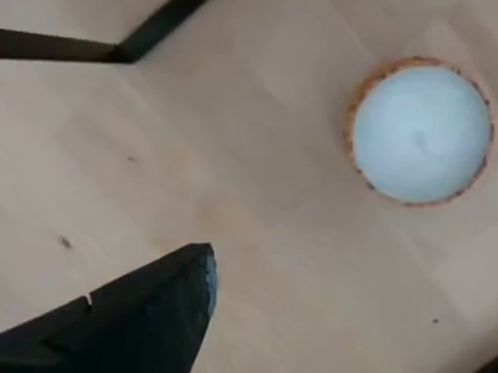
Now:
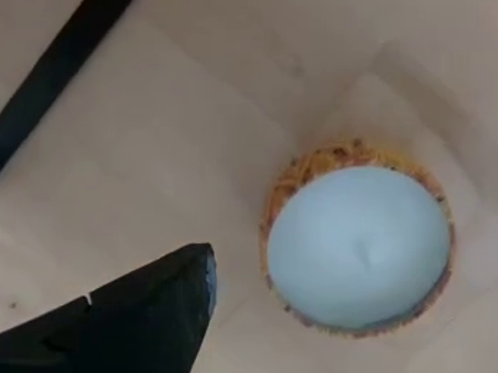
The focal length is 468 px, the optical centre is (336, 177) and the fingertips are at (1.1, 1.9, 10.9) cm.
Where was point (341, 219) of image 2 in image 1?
[411, 111]
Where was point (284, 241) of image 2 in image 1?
[367, 117]
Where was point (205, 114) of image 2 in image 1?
[315, 31]
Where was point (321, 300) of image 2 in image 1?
[385, 169]
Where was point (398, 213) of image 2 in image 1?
[452, 117]
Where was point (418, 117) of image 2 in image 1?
[473, 60]
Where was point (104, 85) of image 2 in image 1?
out of view
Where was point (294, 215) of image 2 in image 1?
[379, 97]
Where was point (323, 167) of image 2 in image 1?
[406, 63]
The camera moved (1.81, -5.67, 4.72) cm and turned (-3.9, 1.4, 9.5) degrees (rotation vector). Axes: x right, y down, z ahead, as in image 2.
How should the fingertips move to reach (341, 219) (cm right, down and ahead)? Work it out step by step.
Match in image 1: (411, 111)
Lens distortion: small
With the camera's turn undone = (411, 111) rotated by (3.9, -1.4, -9.5) degrees = (386, 68)
Disparity in y = 68 - 219 = -151 px
Pixels from centre = 68 - 177 = -109 px
Depth = (focal length × move down - pixels from centre × move ahead) / disparity = (468 × (-5.67) - (-109) × 4.72) / (-151) = (-2653.56 - (-514.48)) / (-151) = -2139.08 / (-151) = 14.2 cm
Right of the camera = (x - centre x) × depth / focal length = (341 - 336) × 14.2 / 468 = 0.2 cm
Down from the camera = (y - centre y) × depth / focal length = (219 - 177) × 14.2 / 468 = 1.3 cm
Offset = (right, down, depth) - fingertips = (0.2, 1.3, 14.2) - (1.1, 1.9, 10.9) = (-0.9, -0.6, 3.3) cm
Between the fingers? no
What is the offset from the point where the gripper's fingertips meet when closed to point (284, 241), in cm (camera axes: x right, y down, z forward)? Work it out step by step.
Match in image 1: (367, 117)
Lens distortion: small
With the camera's turn undone = (367, 117) rotated by (3.9, -1.4, -9.5) degrees = (343, 81)
Disparity in y = 81 - 241 = -160 px
Pixels from centre = 81 - 177 = -96 px
Depth = (focal length × move down - pixels from centre × move ahead) / disparity = (468 × (-5.67) - (-96) × 4.72) / (-160) = (-2653.56 - (-453.12)) / (-160) = -2200.44 / (-160) = 13.8 cm
Right of the camera = (x - centre x) × depth / focal length = (284 - 336) × 13.8 / 468 = -1.5 cm
Down from the camera = (y - centre y) × depth / focal length = (241 - 177) × 13.8 / 468 = 1.9 cm
Offset = (right, down, depth) - fingertips = (-1.5, 1.9, 13.8) - (1.1, 1.9, 10.9) = (-2.6, 0.0, 2.9) cm
Between the fingers? no
